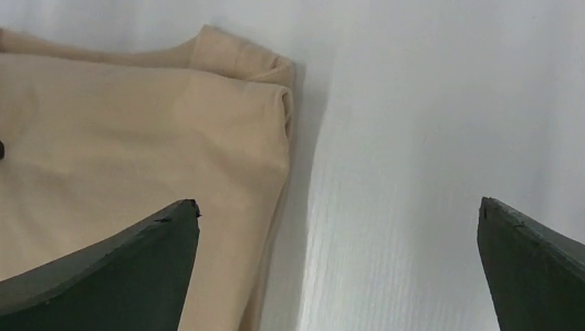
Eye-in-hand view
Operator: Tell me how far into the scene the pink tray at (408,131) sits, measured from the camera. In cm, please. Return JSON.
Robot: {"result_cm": null}
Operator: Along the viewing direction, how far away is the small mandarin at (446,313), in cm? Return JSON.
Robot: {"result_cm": null}
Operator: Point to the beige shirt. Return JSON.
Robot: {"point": [107, 142]}
